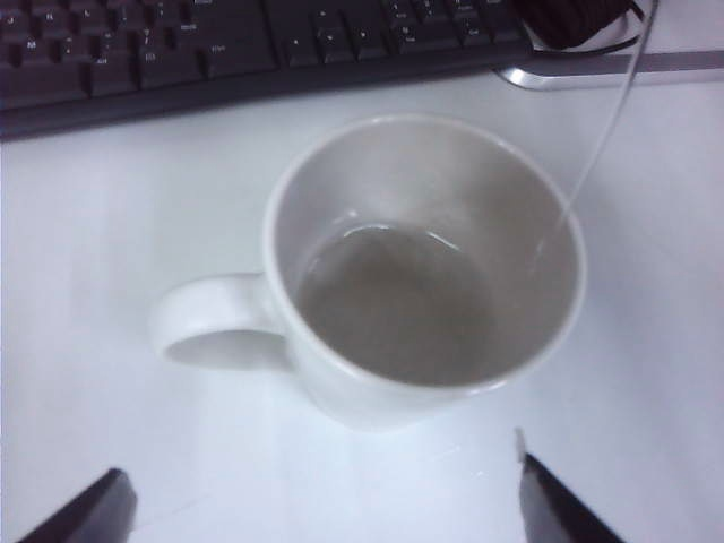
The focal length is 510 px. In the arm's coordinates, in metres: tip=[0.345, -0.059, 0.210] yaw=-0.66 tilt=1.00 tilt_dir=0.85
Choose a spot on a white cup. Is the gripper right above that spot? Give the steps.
White cup: pixel (424, 265)
Spot straight below the gripper: (314, 518)
Gap right in the image ≈ 0.037 m
Gap up in the image ≈ 0.091 m
Image right, in the arm's axes = (cos(yaw), sin(yaw)) = (cos(-0.66), sin(-0.66)) = (0.790, -0.613)
Image up, in the arm's axes = (-sin(yaw), cos(yaw)) = (0.613, 0.790)
Move = gap right × image right + gap up × image up = 0.037 × (0.790, -0.613) + 0.091 × (0.613, 0.790) = (0.085, 0.049) m
New position = tip + move = (0.345, -0.059) + (0.085, 0.049) = (0.430, -0.010) m
Distance to move = √(0.085² + 0.049²) = 0.098 m
Lined up (within 0.02 m)? 0.098 ≥ 0.02, so no
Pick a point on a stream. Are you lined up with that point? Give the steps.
Stream: pixel (598, 146)
Spot straight below the gripper: (314, 518)
Gap right in the image ≈ 0.155 m
Gap up in the image ≈ 0.206 m
Image right, in the arm's axes = (cos(yaw), sin(yaw)) = (cos(-0.66), sin(-0.66)) = (0.790, -0.613)
Image up, in the arm's axes = (-sin(yaw), cos(yaw)) = (0.613, 0.790)
Move = gap right × image right + gap up × image up = 0.155 × (0.790, -0.613) + 0.206 × (0.613, 0.790) = (0.249, 0.068) m
New position = tip + move = (0.345, -0.059) + (0.249, 0.068) = (0.594, 0.009) m
Distance to move = √(0.249² + 0.068²) = 0.258 m
Lined up (within 0.02 m)? 0.258 ≥ 0.02, so no
